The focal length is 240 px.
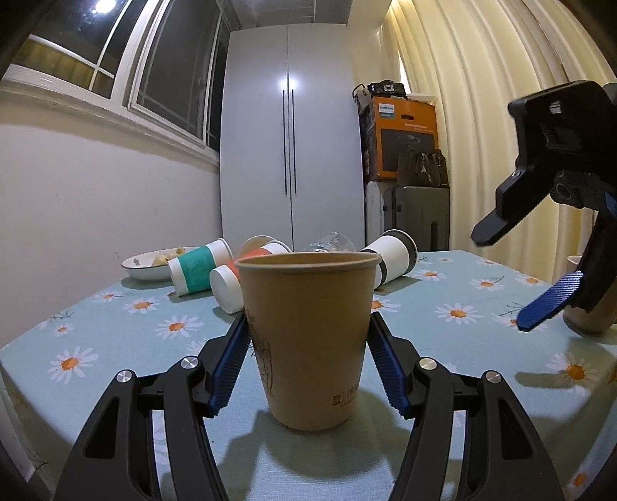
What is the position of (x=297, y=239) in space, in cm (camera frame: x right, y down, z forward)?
(-8.0, -12.5, 164.3)

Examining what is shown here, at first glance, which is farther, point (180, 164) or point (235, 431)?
point (180, 164)

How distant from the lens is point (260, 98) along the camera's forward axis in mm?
1426

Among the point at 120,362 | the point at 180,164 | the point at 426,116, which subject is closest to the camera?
the point at 120,362

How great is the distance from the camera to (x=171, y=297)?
0.30 metres

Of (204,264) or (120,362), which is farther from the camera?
(204,264)

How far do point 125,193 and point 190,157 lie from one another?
597 mm

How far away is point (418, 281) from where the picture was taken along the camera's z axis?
1.115ft

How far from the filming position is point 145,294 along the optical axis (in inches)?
12.27

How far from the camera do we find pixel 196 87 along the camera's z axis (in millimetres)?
1118

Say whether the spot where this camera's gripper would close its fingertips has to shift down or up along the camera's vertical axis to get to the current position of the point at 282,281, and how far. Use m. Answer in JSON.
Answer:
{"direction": "up", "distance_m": 0.026}

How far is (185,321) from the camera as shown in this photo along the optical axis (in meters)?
0.23

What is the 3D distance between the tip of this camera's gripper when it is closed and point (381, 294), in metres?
0.19

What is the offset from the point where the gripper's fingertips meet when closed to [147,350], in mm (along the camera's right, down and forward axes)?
(-147, 50, 39)

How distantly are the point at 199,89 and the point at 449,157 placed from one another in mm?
1598

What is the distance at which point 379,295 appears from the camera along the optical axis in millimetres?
296

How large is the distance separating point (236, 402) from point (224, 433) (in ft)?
0.09

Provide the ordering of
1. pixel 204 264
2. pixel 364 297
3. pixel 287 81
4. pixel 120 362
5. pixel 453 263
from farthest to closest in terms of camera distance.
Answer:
pixel 287 81, pixel 453 263, pixel 204 264, pixel 120 362, pixel 364 297

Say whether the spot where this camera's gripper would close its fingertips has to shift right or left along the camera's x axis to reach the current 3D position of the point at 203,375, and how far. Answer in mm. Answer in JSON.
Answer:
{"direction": "left", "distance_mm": 38}

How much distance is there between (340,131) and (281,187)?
0.57m

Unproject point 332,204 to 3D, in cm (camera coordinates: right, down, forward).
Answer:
(16.0, -36.6, 159.7)

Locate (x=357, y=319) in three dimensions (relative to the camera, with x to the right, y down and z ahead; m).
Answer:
(0.020, 0.026, 0.096)

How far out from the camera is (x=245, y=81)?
1.39m

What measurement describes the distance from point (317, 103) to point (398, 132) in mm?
633

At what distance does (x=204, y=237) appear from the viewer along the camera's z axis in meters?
1.38

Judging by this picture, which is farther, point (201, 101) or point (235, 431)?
point (201, 101)

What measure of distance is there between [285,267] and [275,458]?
0.310 ft
